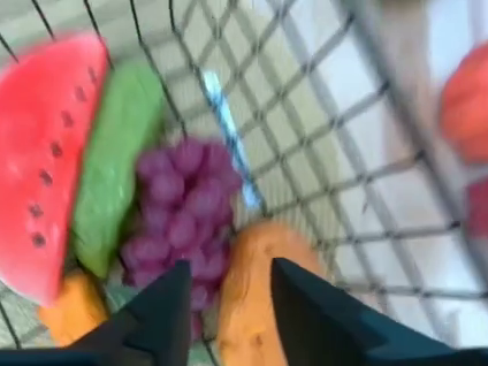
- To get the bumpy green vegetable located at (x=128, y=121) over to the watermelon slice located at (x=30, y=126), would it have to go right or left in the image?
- Left.
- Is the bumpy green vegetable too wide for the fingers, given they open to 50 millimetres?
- No.
